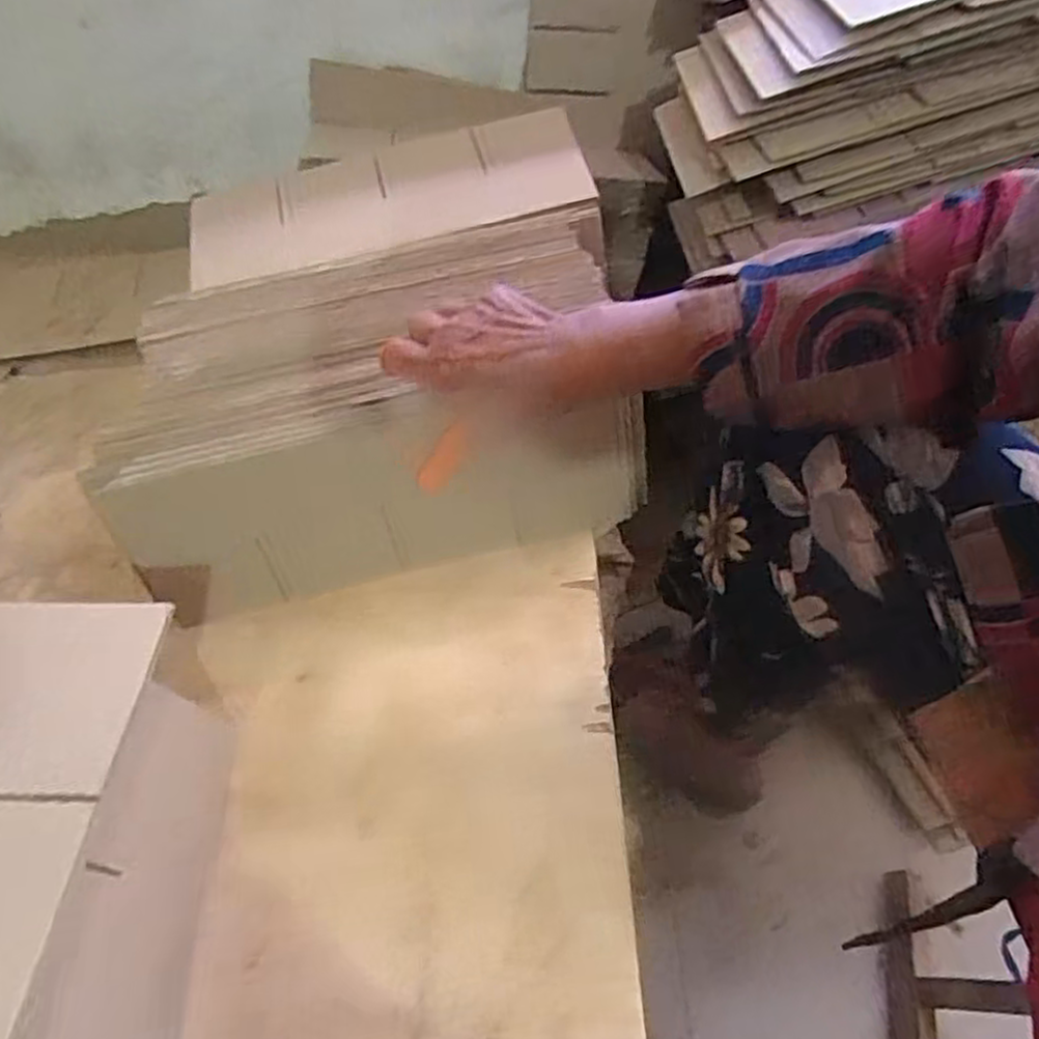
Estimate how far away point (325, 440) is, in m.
0.534
